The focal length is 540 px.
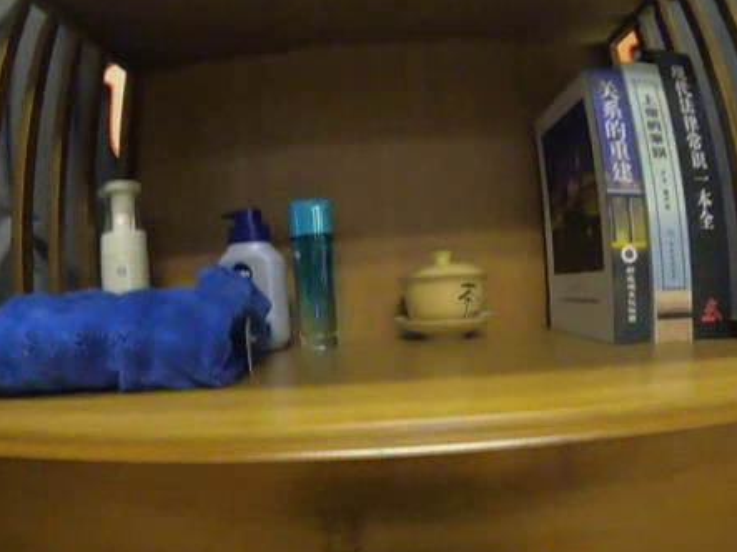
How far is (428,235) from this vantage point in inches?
22.39

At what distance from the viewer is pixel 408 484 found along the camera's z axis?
162 mm

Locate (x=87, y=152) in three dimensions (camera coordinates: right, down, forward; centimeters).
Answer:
(-28.6, -15.6, 48.3)

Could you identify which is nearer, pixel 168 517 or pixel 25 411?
pixel 168 517

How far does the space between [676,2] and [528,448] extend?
477 mm

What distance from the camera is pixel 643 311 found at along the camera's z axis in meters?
0.360

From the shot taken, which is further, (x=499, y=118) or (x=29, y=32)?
(x=499, y=118)

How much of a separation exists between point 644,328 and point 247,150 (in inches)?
18.10

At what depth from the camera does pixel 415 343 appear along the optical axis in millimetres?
474

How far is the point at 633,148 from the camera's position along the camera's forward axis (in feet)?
1.194

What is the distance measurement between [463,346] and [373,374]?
137 millimetres

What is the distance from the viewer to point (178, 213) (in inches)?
23.15

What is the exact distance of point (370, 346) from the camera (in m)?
0.464

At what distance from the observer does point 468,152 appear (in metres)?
0.572

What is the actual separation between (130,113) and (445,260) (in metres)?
0.429

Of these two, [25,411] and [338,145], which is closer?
[25,411]

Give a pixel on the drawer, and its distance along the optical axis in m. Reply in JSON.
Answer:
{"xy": [400, 527], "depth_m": 0.160}

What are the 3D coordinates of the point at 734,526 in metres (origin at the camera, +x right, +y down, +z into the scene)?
(0.148, 0.108, 0.153)
